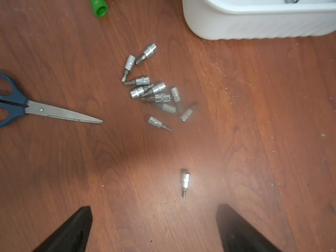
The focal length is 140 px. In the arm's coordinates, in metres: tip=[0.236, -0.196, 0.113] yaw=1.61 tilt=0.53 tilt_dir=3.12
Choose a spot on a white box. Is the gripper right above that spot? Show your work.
White box: pixel (240, 24)
Where the gripper would land: (153, 173)
Gap right in the picture ≈ 0.095 m
Gap up in the picture ≈ 0.163 m
Picture right, in the arm's axes = (cos(yaw), sin(yaw)) = (cos(1.61), sin(1.61)) = (-0.039, 0.999)
Picture up, in the arm's axes = (-sin(yaw), cos(yaw)) = (-0.999, -0.039)
Move = gap right × picture right + gap up × picture up = 0.095 × (-0.039, 0.999) + 0.163 × (-0.999, -0.039) = (-0.167, 0.089) m
Goal = tip + move = (0.236, -0.196) + (-0.167, 0.089) = (0.069, -0.107) m
Length of the move = √((-0.167)² + 0.089²) = 0.189 m
Lined up (within 0.02 m)? 0.189 ≥ 0.02, so no
